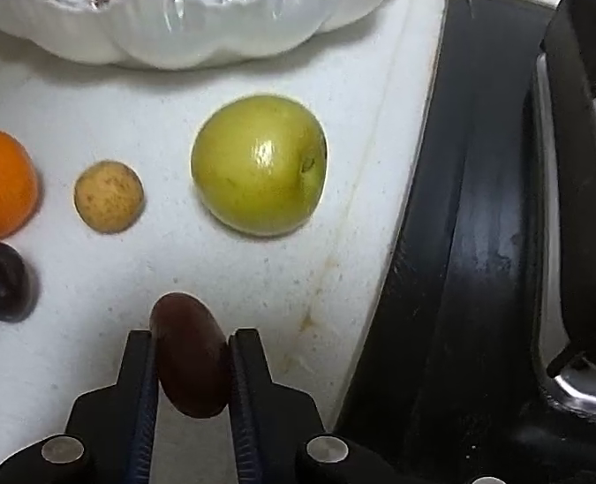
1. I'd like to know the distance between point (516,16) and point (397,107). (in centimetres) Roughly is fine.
~15 centimetres
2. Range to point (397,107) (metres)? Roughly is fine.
~0.25 metres
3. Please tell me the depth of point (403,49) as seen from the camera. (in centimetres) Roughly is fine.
~29 centimetres
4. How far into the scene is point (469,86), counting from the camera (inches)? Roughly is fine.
~10 inches
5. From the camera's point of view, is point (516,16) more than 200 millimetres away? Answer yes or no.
Yes
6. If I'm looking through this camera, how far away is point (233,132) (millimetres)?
~172 millimetres
